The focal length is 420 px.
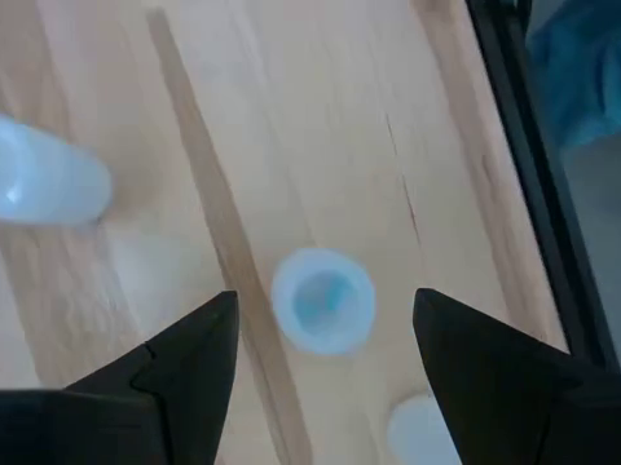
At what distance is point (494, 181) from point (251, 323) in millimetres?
130

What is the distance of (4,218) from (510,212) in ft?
0.666

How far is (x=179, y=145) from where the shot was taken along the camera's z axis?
0.607 feet

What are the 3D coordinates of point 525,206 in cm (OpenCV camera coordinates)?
(10.0, -1.2, 20.1)

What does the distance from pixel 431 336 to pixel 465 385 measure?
0.015 m

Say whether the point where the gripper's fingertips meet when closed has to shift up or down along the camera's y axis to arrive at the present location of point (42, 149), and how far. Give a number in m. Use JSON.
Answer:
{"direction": "up", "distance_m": 0.047}

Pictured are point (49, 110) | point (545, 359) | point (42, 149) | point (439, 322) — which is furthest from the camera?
point (49, 110)

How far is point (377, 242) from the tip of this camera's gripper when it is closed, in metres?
0.089

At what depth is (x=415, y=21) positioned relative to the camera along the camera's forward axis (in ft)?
0.646

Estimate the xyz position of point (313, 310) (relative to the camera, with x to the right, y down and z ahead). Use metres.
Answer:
(0.001, 0.035, 0.190)

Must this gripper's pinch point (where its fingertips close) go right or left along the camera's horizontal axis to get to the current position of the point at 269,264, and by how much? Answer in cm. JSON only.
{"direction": "left", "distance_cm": 2.2}

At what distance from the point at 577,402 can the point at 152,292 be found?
16.5 cm

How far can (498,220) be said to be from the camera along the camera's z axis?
0.199 m

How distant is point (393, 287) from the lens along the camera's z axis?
194mm

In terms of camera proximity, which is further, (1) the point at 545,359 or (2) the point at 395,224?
(2) the point at 395,224

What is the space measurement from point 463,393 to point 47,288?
0.175m

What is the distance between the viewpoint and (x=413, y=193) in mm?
195

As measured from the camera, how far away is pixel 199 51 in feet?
0.612

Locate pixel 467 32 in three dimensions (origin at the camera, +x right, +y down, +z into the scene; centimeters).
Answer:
(7.3, -9.3, 19.9)

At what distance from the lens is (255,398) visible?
0.186 meters

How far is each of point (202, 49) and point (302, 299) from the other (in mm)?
121

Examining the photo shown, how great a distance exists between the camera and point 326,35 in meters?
0.193

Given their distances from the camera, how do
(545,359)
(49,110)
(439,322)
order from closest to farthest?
(545,359) → (439,322) → (49,110)

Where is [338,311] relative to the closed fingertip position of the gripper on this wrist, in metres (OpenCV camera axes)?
(0.008, 0.016, 0.081)

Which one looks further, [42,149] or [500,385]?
[42,149]

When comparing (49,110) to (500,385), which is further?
(49,110)

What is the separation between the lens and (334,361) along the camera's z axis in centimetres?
19.0
